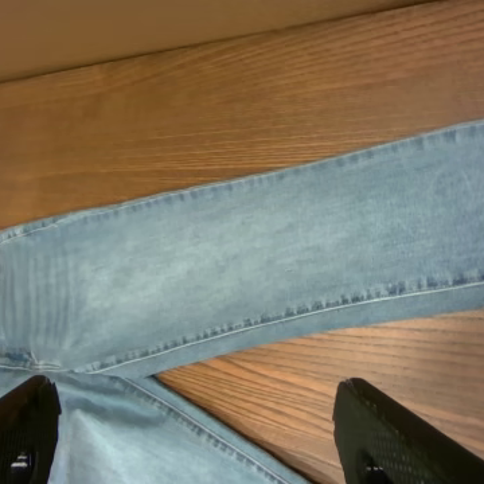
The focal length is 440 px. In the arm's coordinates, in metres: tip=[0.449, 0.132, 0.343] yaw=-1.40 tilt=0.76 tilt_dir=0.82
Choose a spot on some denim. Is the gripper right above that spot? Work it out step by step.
Denim: pixel (465, 217)
Going straight down, the gripper lands at: (388, 330)
Error right in the picture ≈ 0.068 m
Error up in the picture ≈ 0.098 m
Picture right, in the arm's axes = (cos(yaw), sin(yaw)) = (cos(-1.40), sin(-1.40)) = (0.170, -0.985)
Picture up, in the arm's axes = (-sin(yaw), cos(yaw)) = (0.985, 0.170)
Move = error right × picture right + error up × picture up = 0.068 × (0.170, -0.985) + 0.098 × (0.985, 0.170) = (0.108, -0.050) m
New position = tip + move = (0.449, 0.132) + (0.108, -0.050) = (0.557, 0.082) m
Distance to move = √(0.108² + (-0.050)²) = 0.119 m
Lined up (within 0.02 m)? 0.119 ≥ 0.02, so no
